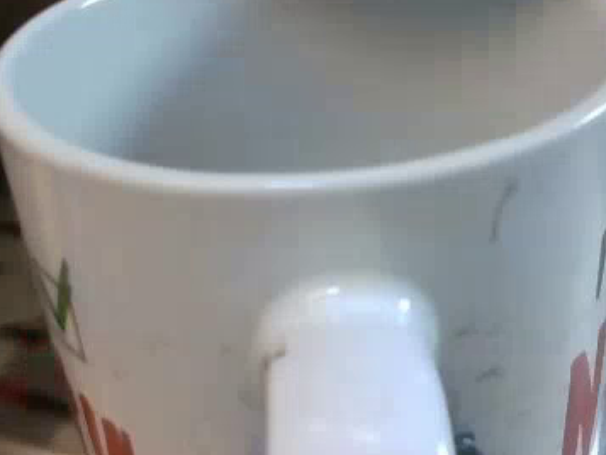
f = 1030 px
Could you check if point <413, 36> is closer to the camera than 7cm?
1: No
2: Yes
1

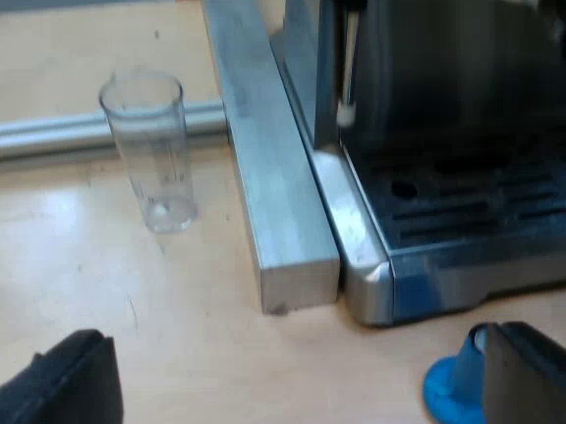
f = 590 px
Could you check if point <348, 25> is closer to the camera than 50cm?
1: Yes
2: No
1

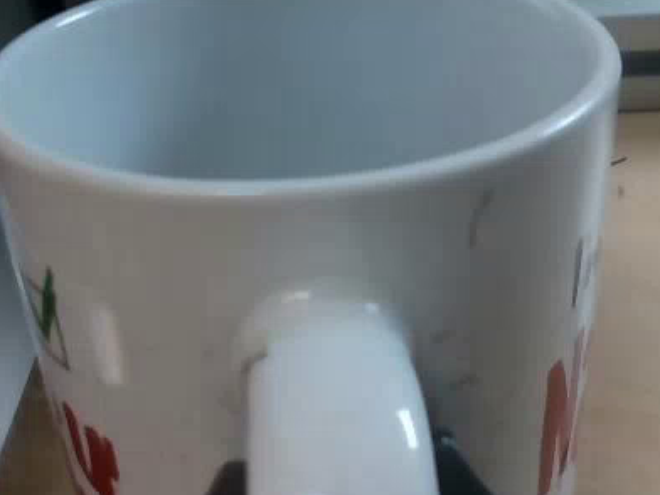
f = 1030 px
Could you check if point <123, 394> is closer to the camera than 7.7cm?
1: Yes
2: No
2

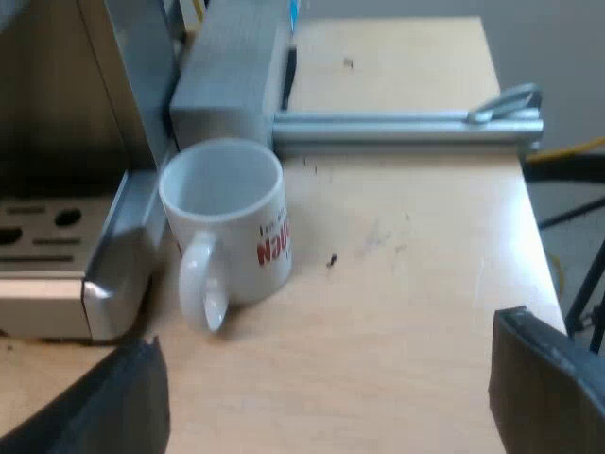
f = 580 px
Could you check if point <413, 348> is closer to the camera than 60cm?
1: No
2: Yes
2

